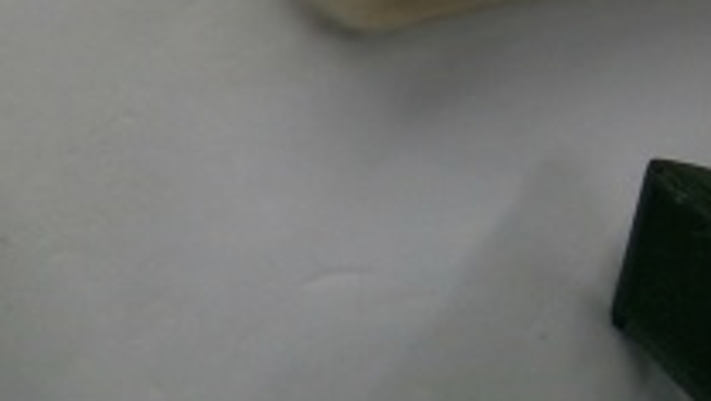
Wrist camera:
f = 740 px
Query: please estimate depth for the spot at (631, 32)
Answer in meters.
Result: Its depth is about 0.132 meters.
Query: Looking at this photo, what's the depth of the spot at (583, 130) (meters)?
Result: 0.121 meters, roughly.
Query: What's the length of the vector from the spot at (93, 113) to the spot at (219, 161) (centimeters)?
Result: About 2.0 centimeters apart.
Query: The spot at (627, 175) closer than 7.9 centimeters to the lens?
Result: No
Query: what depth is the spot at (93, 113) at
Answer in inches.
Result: The depth is 4.2 inches.
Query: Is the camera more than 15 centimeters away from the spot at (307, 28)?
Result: No
